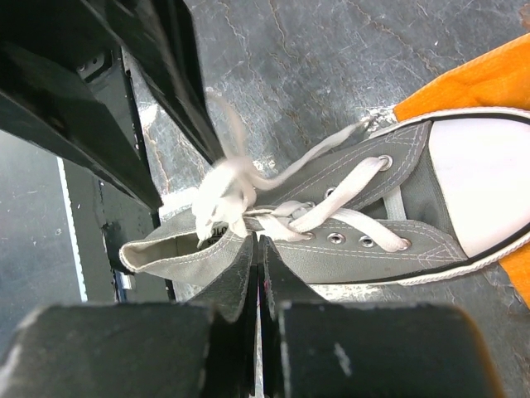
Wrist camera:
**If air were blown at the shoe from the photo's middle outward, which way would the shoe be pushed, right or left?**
right

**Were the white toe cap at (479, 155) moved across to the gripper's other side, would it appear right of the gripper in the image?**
no

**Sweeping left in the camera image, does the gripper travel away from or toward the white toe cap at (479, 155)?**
away from

